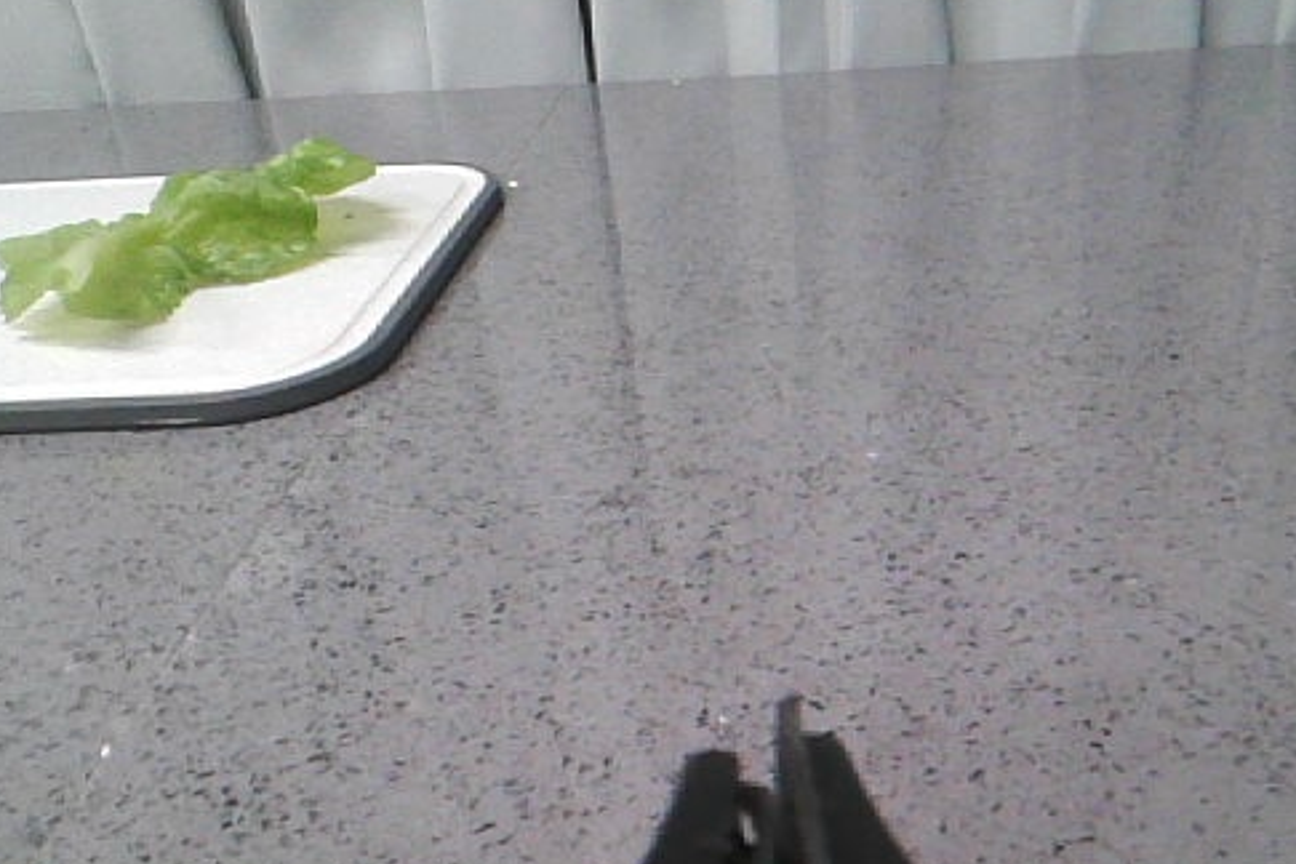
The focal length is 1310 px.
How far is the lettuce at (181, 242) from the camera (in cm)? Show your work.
True span ≈ 13.4 cm
Edge pixels: (4, 308), (372, 172)
Apparent span = √((372 - 4)² + (308 - 172)²) = 392 px
Distance = focal length × true span / apparent span = 1310 × 13.4 / 392 = 44.8 cm
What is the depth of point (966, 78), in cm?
69.5
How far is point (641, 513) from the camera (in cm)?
31.2
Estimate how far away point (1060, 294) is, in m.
0.418
